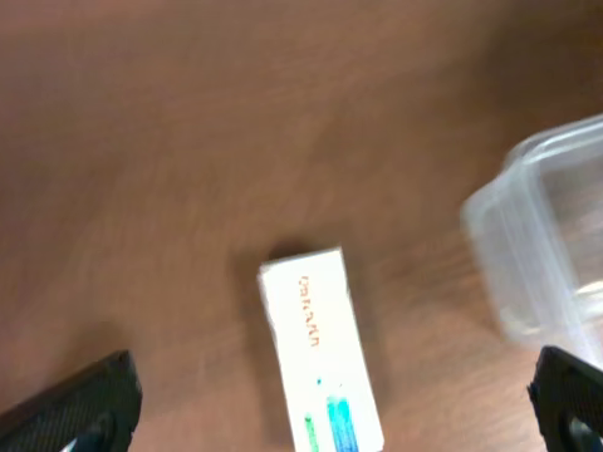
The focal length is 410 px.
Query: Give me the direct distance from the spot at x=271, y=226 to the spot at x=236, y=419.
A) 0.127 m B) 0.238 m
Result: A)
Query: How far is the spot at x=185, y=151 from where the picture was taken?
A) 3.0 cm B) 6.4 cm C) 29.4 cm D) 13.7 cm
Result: C)
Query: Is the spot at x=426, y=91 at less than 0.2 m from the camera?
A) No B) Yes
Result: A)
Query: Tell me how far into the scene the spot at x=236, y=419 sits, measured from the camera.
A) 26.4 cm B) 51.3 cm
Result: A)
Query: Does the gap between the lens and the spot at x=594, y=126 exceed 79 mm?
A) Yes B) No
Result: A)
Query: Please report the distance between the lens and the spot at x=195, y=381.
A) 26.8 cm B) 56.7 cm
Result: A)
